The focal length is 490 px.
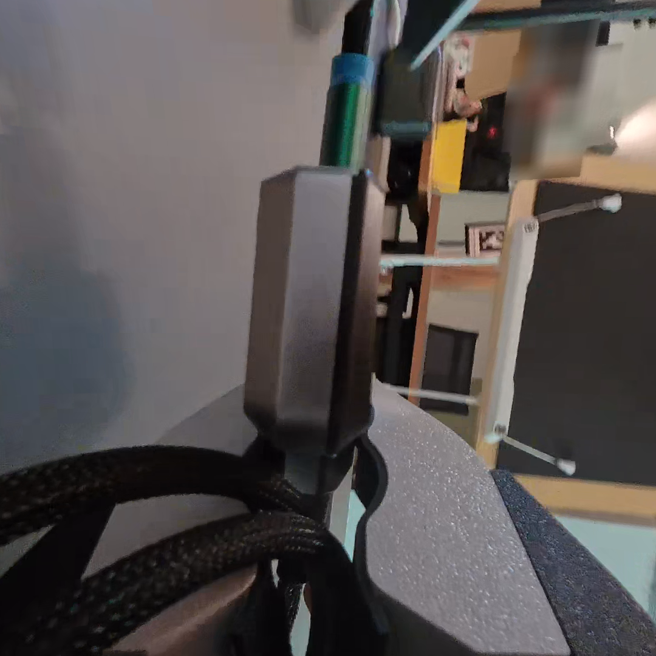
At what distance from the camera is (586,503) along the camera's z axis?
0.482 meters

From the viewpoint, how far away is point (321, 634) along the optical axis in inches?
2.94

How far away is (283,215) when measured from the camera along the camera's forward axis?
0.068 m

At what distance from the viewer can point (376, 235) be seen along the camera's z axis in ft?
0.237

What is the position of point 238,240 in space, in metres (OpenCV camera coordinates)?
(-0.040, -0.036, 0.226)

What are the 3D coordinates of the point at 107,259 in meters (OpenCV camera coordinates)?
(-0.060, -0.017, 0.138)

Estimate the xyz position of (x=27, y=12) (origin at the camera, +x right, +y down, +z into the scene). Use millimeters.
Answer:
(-62, -63, 113)

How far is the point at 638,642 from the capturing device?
60 millimetres

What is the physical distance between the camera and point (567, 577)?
6.9 centimetres

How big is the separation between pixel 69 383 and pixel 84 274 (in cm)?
2.8

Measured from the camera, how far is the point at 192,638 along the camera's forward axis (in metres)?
0.059

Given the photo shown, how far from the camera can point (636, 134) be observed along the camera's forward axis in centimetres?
493.8

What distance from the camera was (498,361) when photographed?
47.2 cm
